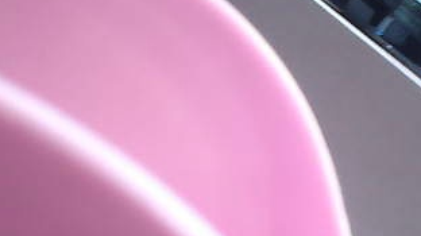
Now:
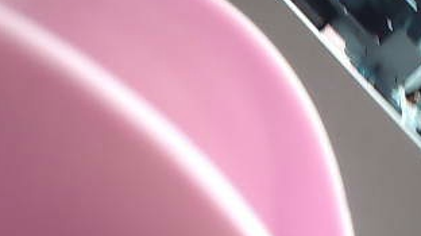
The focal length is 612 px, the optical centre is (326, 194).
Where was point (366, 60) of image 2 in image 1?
hidden
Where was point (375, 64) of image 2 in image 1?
out of view
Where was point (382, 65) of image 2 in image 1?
out of view
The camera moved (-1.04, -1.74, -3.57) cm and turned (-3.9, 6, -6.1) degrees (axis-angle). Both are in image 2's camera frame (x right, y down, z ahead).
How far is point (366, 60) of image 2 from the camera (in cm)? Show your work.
Match in image 1: hidden, so can't triangulate
Depth by eye ≈ 366.0 cm
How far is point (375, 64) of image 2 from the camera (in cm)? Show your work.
Match in image 1: out of view, so can't triangulate
Depth by eye ≈ 370.4 cm
